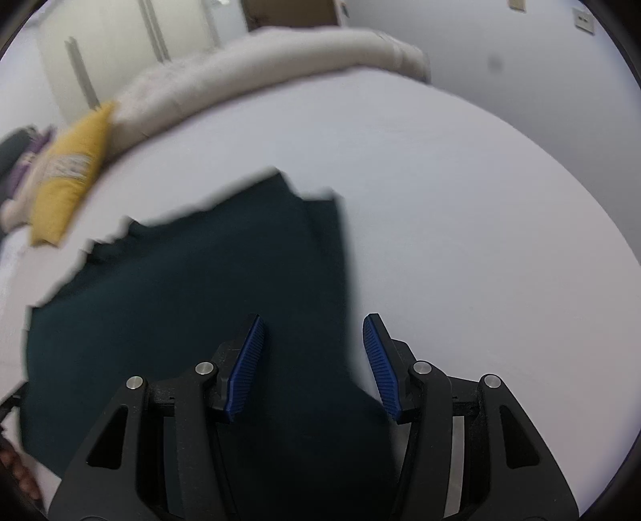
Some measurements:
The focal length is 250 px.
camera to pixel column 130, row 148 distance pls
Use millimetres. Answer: 526 millimetres
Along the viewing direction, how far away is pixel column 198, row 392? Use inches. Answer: 2.6 inches
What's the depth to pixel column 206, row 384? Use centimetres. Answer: 7.0 centimetres
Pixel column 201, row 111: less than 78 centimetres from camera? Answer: yes
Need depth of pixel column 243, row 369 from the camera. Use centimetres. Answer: 8.8 centimetres
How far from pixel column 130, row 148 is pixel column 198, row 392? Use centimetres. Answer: 78.2 centimetres
